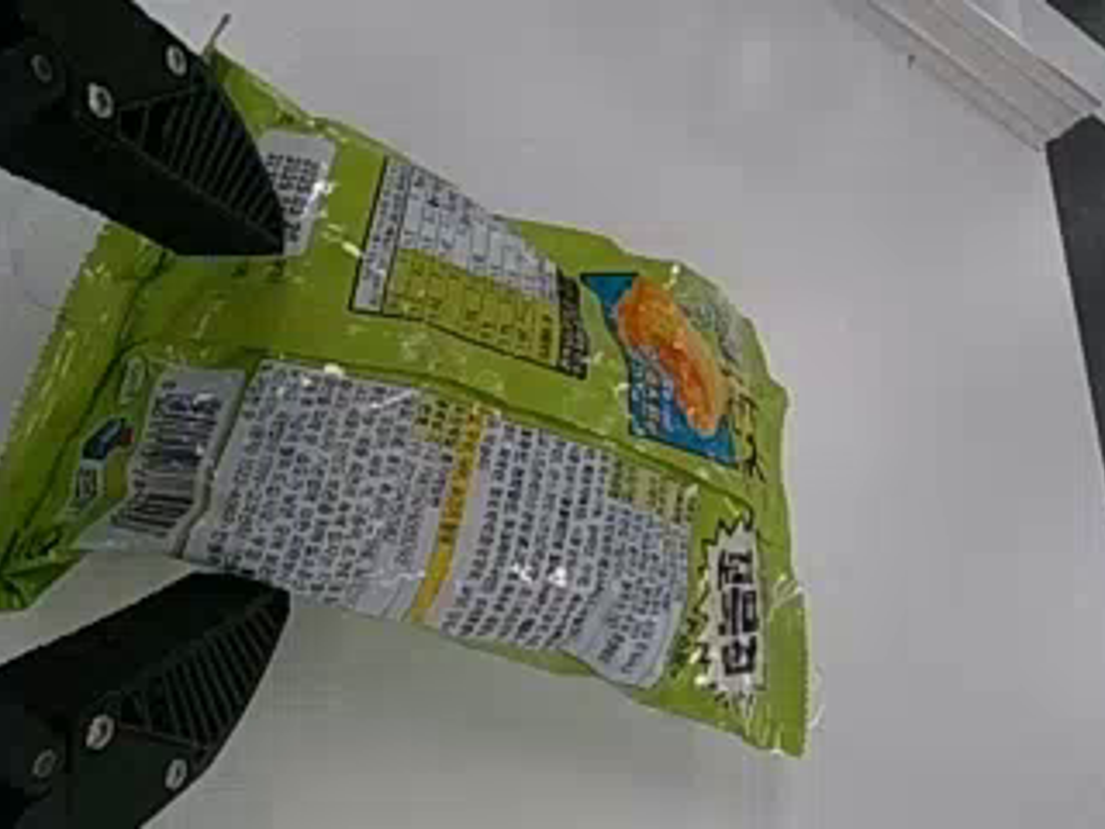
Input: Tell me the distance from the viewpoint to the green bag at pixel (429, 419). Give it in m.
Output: 0.181 m
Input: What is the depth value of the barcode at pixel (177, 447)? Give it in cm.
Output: 17.0 cm
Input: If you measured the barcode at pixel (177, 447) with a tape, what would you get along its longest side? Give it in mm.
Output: 32 mm
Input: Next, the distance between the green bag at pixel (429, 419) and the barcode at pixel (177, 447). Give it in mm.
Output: 57 mm
